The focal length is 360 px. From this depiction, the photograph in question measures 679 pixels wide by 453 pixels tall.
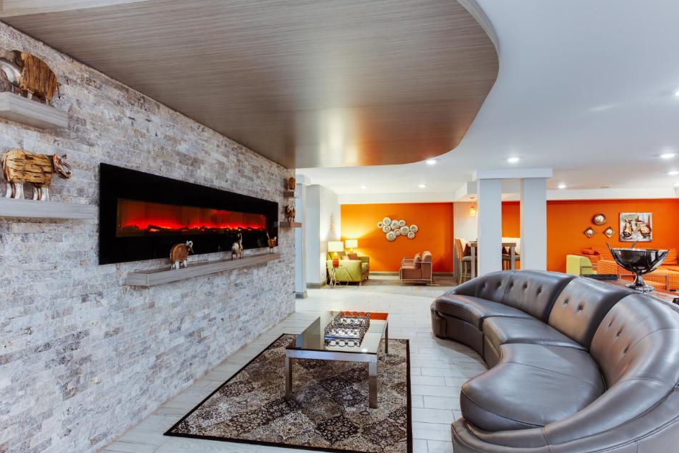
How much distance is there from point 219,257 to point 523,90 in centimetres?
314

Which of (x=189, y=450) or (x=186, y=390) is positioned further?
(x=186, y=390)

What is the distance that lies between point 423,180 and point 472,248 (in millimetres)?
2046

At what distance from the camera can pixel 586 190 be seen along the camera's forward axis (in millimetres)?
9841

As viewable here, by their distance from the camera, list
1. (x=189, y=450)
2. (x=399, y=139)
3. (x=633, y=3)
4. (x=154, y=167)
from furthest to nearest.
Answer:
(x=399, y=139), (x=154, y=167), (x=189, y=450), (x=633, y=3)

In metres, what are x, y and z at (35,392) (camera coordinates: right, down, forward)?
(-1.59, 0.87, 1.92)

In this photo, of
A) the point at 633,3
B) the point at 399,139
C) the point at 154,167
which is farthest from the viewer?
the point at 399,139

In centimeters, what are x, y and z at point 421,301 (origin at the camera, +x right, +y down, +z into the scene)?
(159, 145, 690)

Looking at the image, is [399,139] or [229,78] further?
[399,139]

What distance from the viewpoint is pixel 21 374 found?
1860mm

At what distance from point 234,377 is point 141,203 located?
1.76 meters

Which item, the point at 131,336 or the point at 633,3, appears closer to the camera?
the point at 633,3

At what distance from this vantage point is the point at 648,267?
2.49 meters

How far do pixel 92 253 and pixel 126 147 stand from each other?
0.78m

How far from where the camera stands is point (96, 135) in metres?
2.32

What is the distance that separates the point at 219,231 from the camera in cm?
369

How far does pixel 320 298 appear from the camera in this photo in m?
7.26

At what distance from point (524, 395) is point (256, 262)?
115 inches

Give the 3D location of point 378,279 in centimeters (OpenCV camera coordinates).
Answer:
(113, 152, 1030)

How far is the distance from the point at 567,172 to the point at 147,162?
7.32 metres

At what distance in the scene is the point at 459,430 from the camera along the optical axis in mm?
1813

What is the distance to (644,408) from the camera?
1.33 metres

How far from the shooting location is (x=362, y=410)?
2701 mm
